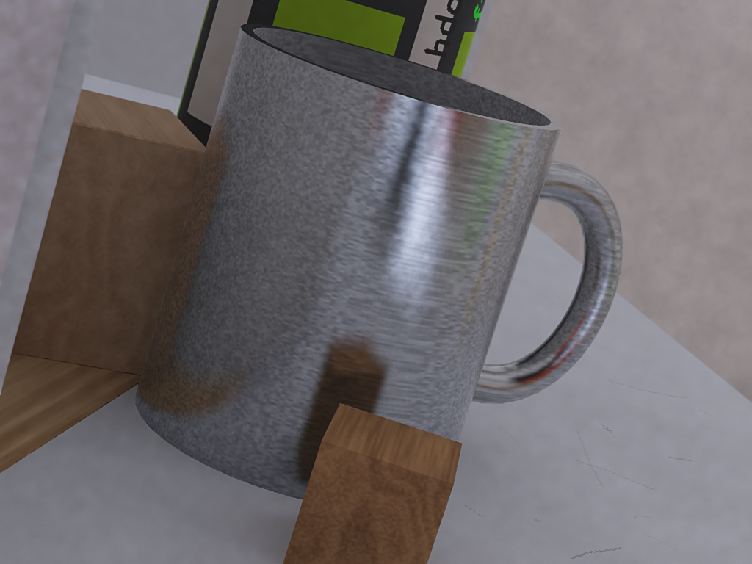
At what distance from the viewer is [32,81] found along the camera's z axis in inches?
6.99

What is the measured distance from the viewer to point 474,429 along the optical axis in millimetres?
460

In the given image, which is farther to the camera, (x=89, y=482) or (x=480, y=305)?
(x=480, y=305)

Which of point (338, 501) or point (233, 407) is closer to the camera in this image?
point (338, 501)

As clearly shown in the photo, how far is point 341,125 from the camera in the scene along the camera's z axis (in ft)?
1.155

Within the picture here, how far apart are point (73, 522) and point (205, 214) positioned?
0.084 metres

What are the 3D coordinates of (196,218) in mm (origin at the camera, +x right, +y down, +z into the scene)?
(-41, -14, 379)

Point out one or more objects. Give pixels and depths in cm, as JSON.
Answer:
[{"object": "mug", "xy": [358, 256], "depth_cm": 35.7}]

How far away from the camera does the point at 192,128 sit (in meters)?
0.467

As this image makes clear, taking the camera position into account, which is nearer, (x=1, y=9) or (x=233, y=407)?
(x=1, y=9)

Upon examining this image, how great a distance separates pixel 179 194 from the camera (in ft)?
1.326

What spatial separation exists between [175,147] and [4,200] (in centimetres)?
22.1

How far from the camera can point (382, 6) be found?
0.444 m

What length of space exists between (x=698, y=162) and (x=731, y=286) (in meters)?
0.261

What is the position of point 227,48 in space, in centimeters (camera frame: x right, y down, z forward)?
(-4.1, -6.4, 45.7)

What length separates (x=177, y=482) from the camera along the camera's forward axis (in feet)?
1.175

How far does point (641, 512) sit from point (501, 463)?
3.8cm

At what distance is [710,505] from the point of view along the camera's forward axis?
18.03 inches
